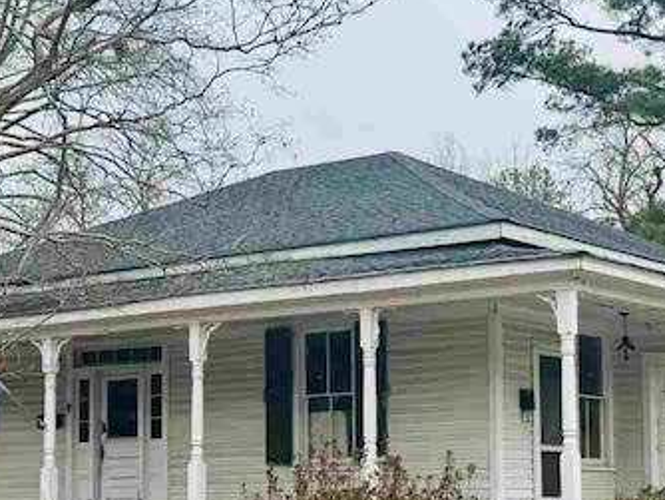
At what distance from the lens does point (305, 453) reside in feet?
54.6

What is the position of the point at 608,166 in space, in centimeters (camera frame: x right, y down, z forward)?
(772, -233, 4192)

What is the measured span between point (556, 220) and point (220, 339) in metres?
4.70

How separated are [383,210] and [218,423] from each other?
326 centimetres

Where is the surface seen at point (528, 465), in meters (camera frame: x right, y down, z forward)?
(2.12, 2.33, 16.00)

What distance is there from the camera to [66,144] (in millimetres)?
11536

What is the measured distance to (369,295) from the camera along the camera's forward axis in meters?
14.5

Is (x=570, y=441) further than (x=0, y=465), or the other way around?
(x=0, y=465)

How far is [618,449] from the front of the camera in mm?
17857

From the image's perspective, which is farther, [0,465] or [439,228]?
[0,465]

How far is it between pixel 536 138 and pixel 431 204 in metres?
19.4

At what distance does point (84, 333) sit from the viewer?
16735mm

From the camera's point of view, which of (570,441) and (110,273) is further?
(110,273)

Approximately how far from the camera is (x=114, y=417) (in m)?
18.5

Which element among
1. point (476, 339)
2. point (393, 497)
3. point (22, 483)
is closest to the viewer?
point (393, 497)

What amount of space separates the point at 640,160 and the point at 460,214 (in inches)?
1002

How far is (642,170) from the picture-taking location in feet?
136

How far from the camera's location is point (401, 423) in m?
16.3

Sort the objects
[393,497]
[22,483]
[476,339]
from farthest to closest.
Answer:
[22,483] > [476,339] > [393,497]

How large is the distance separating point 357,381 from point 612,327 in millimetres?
3295

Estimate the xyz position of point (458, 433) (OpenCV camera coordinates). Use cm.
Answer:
(136, 197, 1590)

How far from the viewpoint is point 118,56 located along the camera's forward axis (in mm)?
12153

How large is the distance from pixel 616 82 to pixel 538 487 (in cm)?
2007
